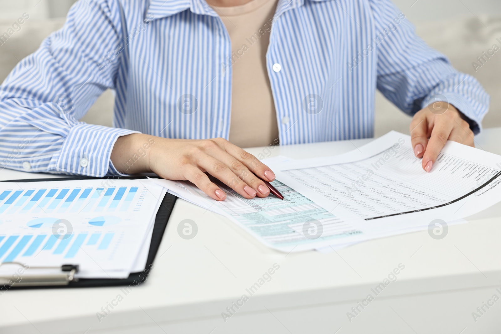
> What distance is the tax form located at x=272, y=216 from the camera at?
It's about 594 mm away.
